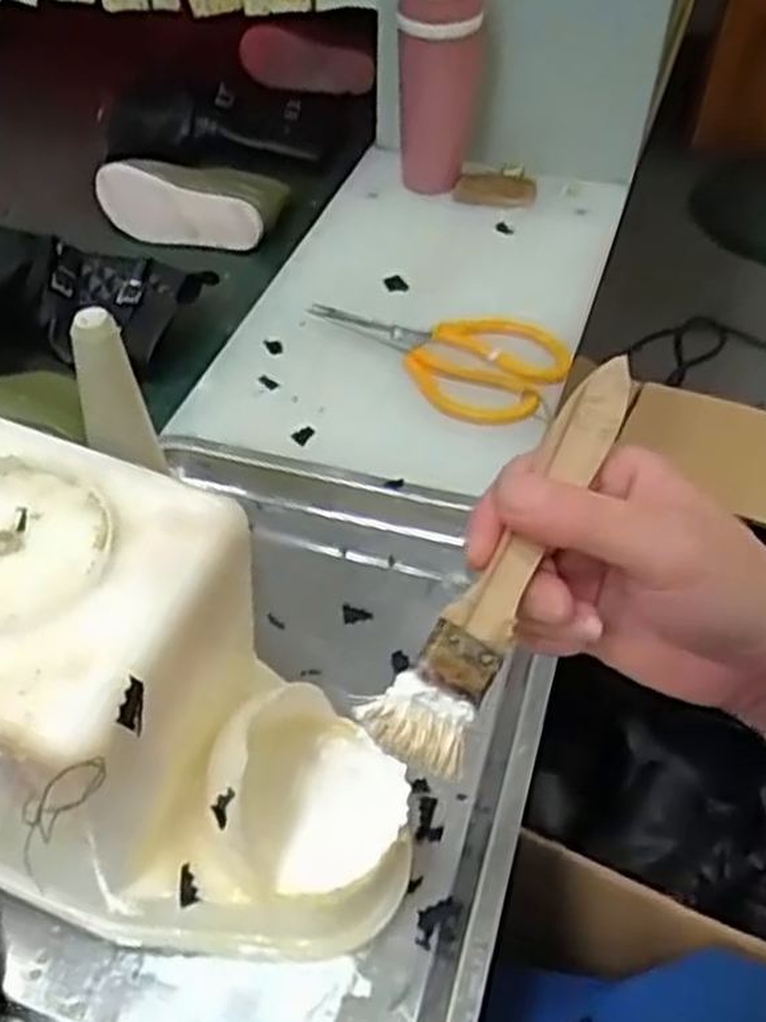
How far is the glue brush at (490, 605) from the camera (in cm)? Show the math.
Opposite edges: (616, 357), (415, 773)
Real size across the line of sight ≈ 13.7 cm
Size in pixels = √((616 - 415)² + (773 - 357)²) = 462 px
Focal length ≈ 990 px
Distance from the camera = focal length · real size / size in pixels = 990 · 13.7 / 462 = 29.4 cm
